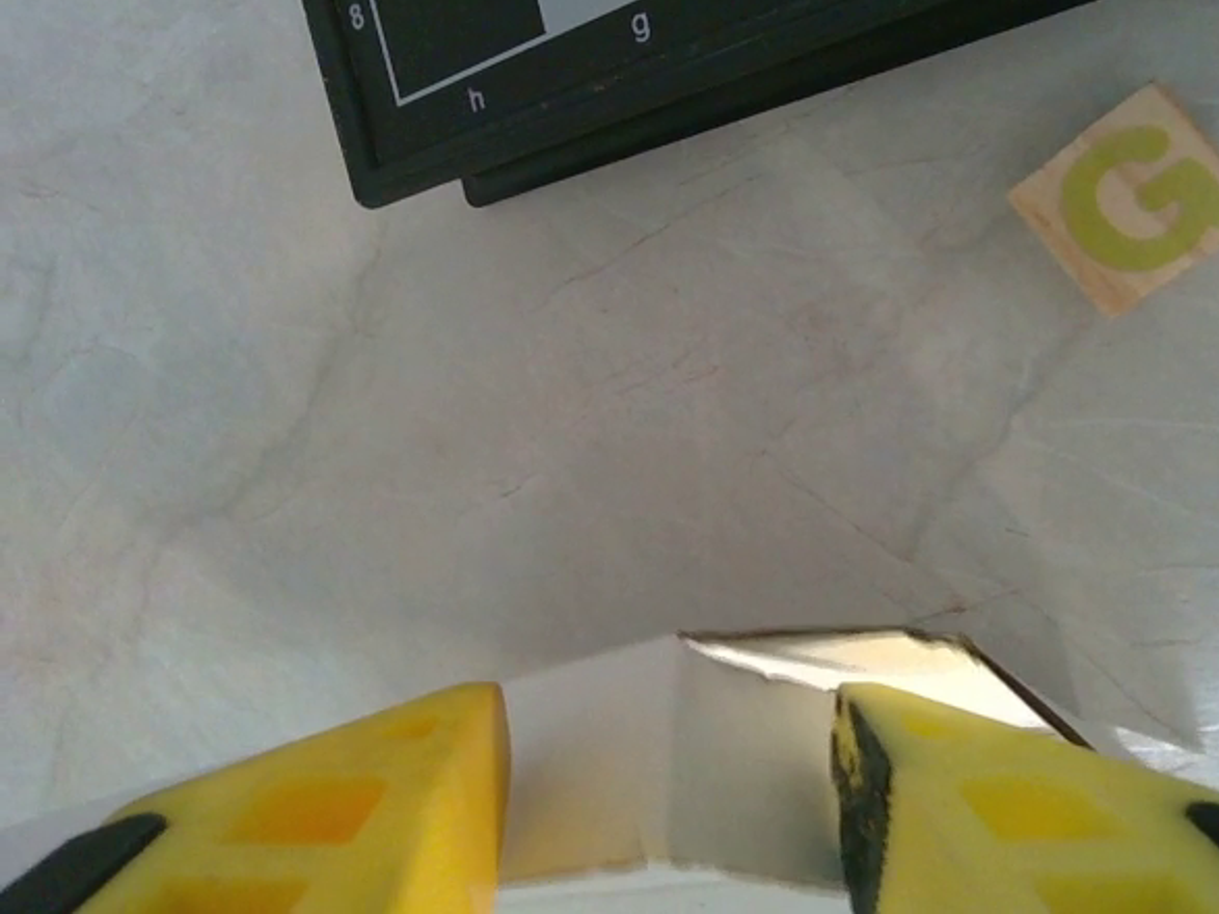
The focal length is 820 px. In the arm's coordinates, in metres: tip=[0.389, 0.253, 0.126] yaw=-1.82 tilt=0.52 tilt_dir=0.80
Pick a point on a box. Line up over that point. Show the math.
Box: pixel (684, 746)
Going straight down, the gripper lands at: (668, 726)
Offset right in the image ≈ 0.006 m
Offset up in the image ≈ 0.002 m
Image right, in the arm's axes = (cos(yaw), sin(yaw)) = (cos(-1.82), sin(-1.82)) = (-0.247, -0.969)
Image up, in the arm's axes = (-sin(yaw), cos(yaw)) = (0.969, -0.247)
Move = offset right * image right + offset up * image up = 0.006 * (-0.247, -0.969) + 0.002 * (0.969, -0.247) = (0.000, -0.006) m
New position = tip + move = (0.389, 0.253) + (0.000, -0.006) = (0.389, 0.247) m
Length of the move = sqrt(0.000^2 + (-0.006)^2) = 0.006 m
Lined up already (within 0.02 m)? 0.006 < 0.02, so yes
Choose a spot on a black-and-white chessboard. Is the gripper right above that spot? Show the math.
Black-and-white chessboard: pixel (624, 3)
Going straight down, the gripper lands at: (668, 726)
Offset right in the image ≈ -0.040 m
Offset up in the image ≈ 0.098 m
Image right, in the arm's axes = (cos(yaw), sin(yaw)) = (cos(-1.82), sin(-1.82)) = (-0.247, -0.969)
Image up, in the arm's axes = (-sin(yaw), cos(yaw)) = (0.969, -0.247)
Move = offset right * image right + offset up * image up = -0.040 * (-0.247, -0.969) + 0.098 * (0.969, -0.247) = (0.105, 0.015) m
New position = tip + move = (0.389, 0.253) + (0.105, 0.015) = (0.494, 0.268) m
Length of the move = sqrt(0.105^2 + 0.015^2) = 0.106 m
Lined up (within 0.02 m)? 0.106 >= 0.02, so no
